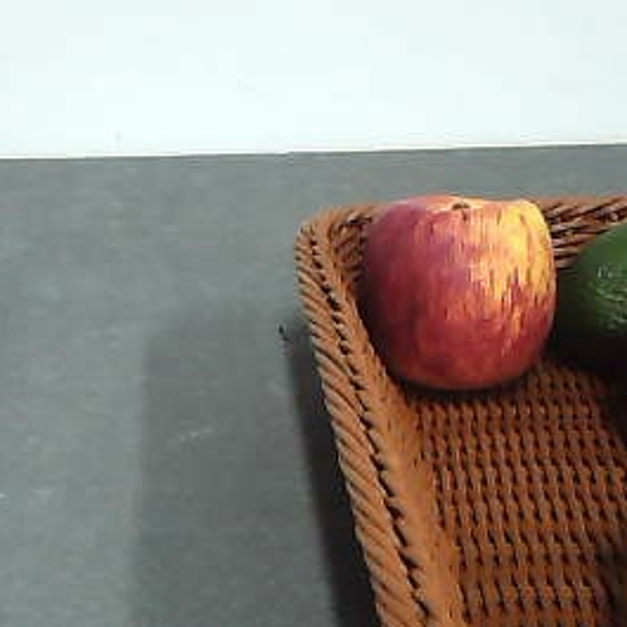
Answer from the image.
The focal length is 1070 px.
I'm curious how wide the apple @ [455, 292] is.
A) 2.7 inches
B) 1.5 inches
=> A) 2.7 inches
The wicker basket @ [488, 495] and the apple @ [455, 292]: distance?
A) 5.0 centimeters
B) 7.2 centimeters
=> B) 7.2 centimeters
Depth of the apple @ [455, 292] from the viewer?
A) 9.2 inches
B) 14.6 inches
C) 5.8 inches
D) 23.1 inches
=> B) 14.6 inches
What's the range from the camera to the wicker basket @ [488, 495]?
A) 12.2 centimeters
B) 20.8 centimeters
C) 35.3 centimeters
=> C) 35.3 centimeters
